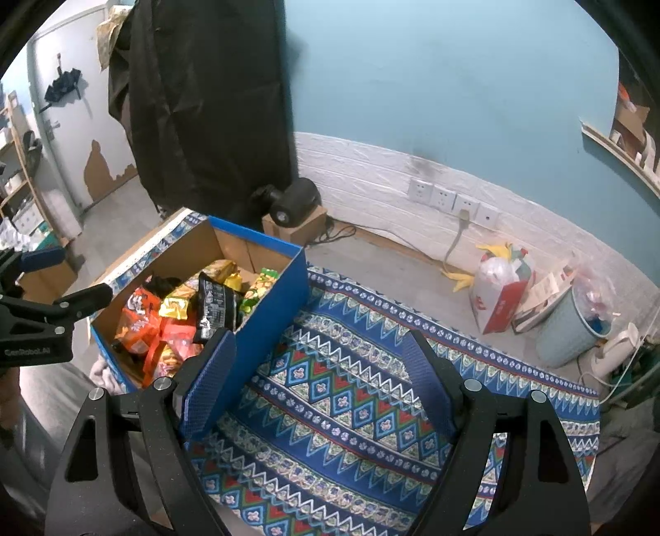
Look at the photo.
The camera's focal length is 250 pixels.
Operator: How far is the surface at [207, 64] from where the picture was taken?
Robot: Roughly 51.0 cm.
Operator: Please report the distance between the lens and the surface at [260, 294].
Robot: About 36.4 cm from the camera.
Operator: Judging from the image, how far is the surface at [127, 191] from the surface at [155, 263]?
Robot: Around 205.6 cm, point to point.
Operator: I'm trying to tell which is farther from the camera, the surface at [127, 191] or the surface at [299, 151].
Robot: Farther: the surface at [127, 191]
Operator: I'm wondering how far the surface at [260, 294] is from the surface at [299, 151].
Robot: Best guess: 82.2 cm.
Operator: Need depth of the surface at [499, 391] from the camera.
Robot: It's roughly 28.9 cm from the lens.
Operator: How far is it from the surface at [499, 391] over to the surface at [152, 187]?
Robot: My estimate is 116.0 cm.
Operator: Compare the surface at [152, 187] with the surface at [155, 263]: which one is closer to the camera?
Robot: I'd say the surface at [155, 263].
